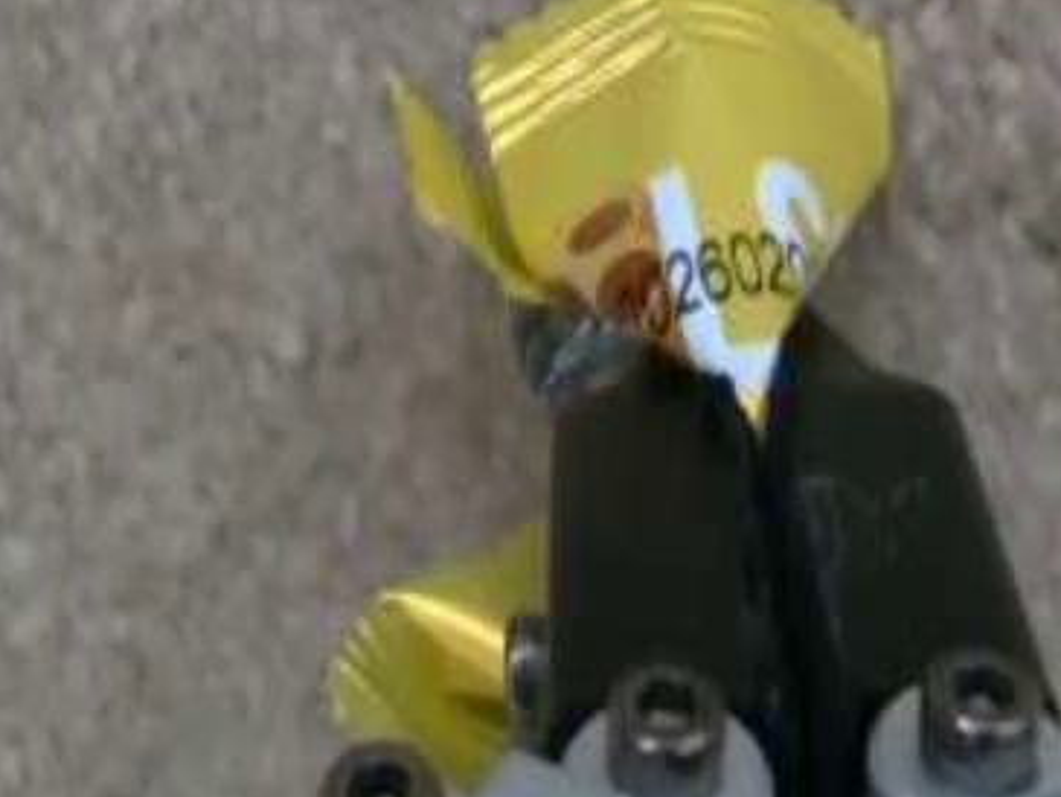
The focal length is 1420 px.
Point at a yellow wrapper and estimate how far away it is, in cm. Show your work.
Position in the image: (687, 109)
Edges: (483, 49), (840, 237)
Span in the image = √((840 − 483)² + (237 − 49)²) = 403 px
Real span ≈ 3.3 cm
Depth = focal length × real span ÷ span in the image = 1420 × 3.3 ÷ 403 = 11.6 cm
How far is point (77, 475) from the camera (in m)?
0.126
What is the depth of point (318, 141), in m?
0.125
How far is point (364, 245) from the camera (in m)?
0.125
